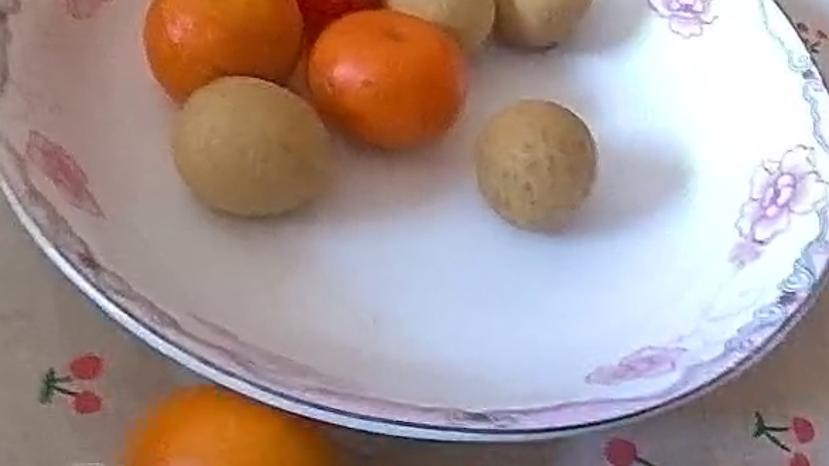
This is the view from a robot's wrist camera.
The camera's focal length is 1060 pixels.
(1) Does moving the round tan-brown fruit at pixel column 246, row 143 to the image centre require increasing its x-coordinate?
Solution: Yes
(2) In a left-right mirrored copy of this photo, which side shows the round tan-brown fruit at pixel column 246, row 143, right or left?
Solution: Right
